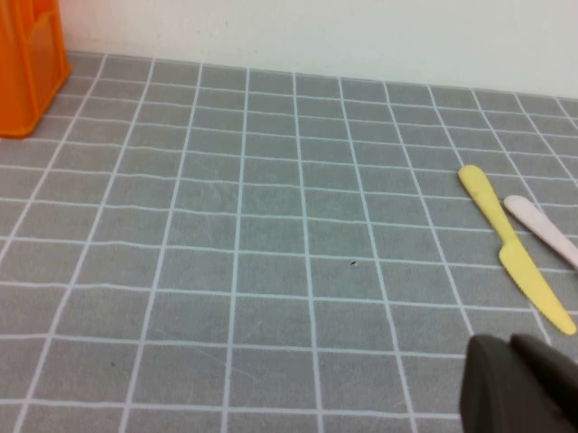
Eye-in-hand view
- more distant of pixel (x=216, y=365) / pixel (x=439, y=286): pixel (x=439, y=286)
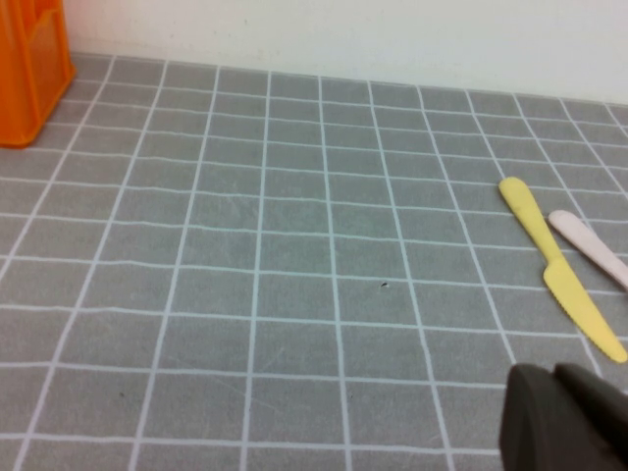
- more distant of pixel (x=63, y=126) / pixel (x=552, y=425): pixel (x=63, y=126)
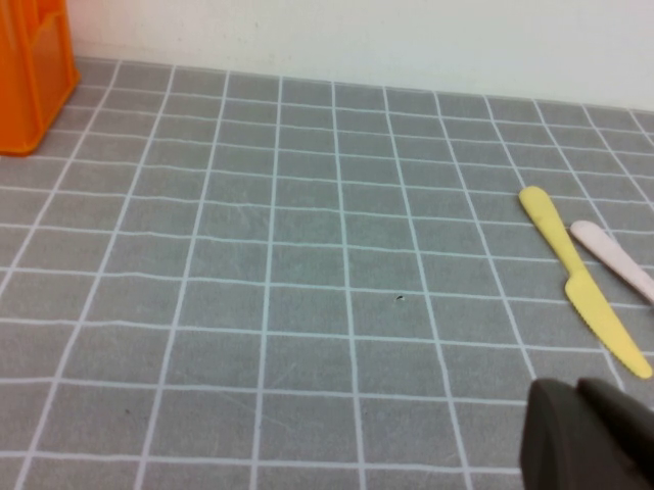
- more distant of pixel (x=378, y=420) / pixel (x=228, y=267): pixel (x=228, y=267)
